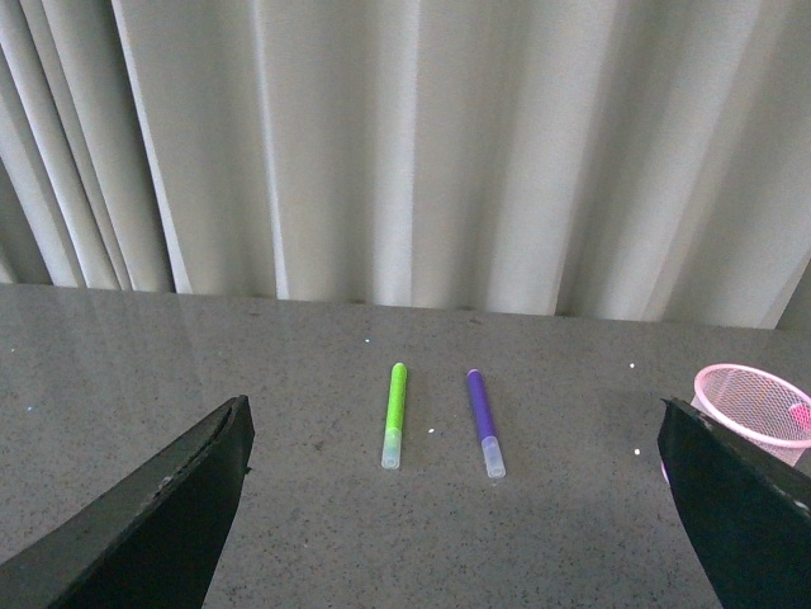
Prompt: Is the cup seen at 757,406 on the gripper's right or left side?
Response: right

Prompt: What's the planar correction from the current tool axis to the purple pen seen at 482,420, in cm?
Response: 6.5 centimetres right, then 26.2 centimetres down

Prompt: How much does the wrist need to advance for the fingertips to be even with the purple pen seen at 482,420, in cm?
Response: approximately 28.9 centimetres

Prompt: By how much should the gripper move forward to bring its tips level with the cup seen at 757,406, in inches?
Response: approximately 10.1 inches

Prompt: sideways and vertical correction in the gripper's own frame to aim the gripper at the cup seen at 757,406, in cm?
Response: 29.7 centimetres right, then 21.9 centimetres down

